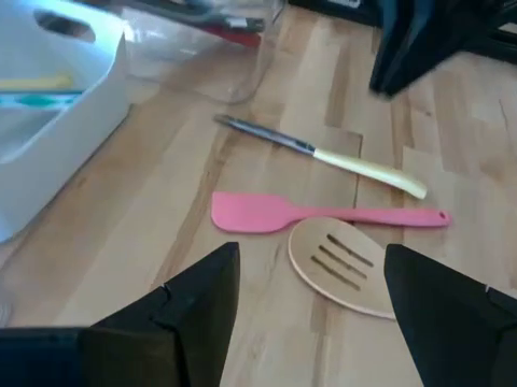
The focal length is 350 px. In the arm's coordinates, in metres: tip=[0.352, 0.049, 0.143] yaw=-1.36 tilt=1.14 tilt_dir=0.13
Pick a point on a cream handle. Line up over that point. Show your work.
Cream handle: pixel (366, 170)
Spot straight below the gripper: below the image
Gap right in the image ≈ 0.086 m
Gap up in the image ≈ 0.182 m
Image right, in the arm's axes = (cos(yaw), sin(yaw)) = (cos(-1.36), sin(-1.36)) = (0.209, -0.978)
Image up, in the arm's axes = (-sin(yaw), cos(yaw)) = (0.978, 0.209)
Move = gap right * image right + gap up * image up = 0.086 * (0.209, -0.978) + 0.182 * (0.978, 0.209) = (0.196, -0.046) m
New position = tip + move = (0.352, 0.049) + (0.196, -0.046) = (0.548, 0.003) m
Length of the move = sqrt(0.196^2 + (-0.046)^2) = 0.201 m
Lined up before the move (within 0.02 m)? 0.201 >= 0.02, so no
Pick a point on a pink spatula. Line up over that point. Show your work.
Pink spatula: pixel (302, 212)
Spot straight below the gripper: below the image
Gap right in the image ≈ 0.025 m
Gap up in the image ≈ 0.131 m
Image right, in the arm's axes = (cos(yaw), sin(yaw)) = (cos(-1.36), sin(-1.36)) = (0.209, -0.978)
Image up, in the arm's axes = (-sin(yaw), cos(yaw)) = (0.978, 0.209)
Move = gap right * image right + gap up * image up = 0.025 * (0.209, -0.978) + 0.131 * (0.978, 0.209) = (0.133, 0.003) m
New position = tip + move = (0.352, 0.049) + (0.133, 0.003) = (0.485, 0.052) m
Length of the move = sqrt(0.133^2 + 0.003^2) = 0.133 m
Lined up before the move (within 0.02 m)? 0.133 >= 0.02, so no
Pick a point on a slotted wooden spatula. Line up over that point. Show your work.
Slotted wooden spatula: pixel (339, 263)
Spot straight below the gripper: below the image
Gap right in the image ≈ 0.053 m
Gap up in the image ≈ 0.086 m
Image right, in the arm's axes = (cos(yaw), sin(yaw)) = (cos(-1.36), sin(-1.36)) = (0.209, -0.978)
Image up, in the arm's axes = (-sin(yaw), cos(yaw)) = (0.978, 0.209)
Move = gap right * image right + gap up * image up = 0.053 * (0.209, -0.978) + 0.086 * (0.978, 0.209) = (0.095, -0.034) m
New position = tip + move = (0.352, 0.049) + (0.095, -0.034) = (0.447, 0.015) m
Length of the move = sqrt(0.095^2 + (-0.034)^2) = 0.101 m
Lined up before the move (within 0.02 m)? 0.101 >= 0.02, so no
